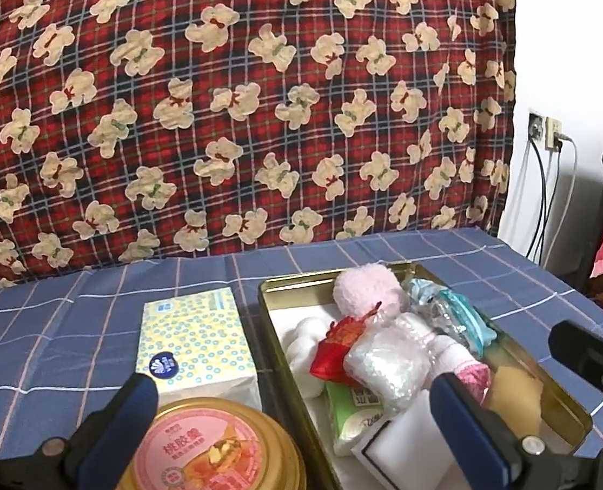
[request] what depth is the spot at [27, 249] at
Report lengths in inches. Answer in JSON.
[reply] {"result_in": 15.9}
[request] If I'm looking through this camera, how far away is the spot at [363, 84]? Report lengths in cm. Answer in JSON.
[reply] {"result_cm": 50.2}
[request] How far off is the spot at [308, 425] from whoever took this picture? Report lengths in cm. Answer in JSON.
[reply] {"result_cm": 17.6}
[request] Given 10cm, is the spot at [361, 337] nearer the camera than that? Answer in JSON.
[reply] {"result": false}
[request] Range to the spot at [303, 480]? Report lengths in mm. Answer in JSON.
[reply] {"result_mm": 154}
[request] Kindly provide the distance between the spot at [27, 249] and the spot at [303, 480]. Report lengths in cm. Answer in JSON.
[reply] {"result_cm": 53.1}
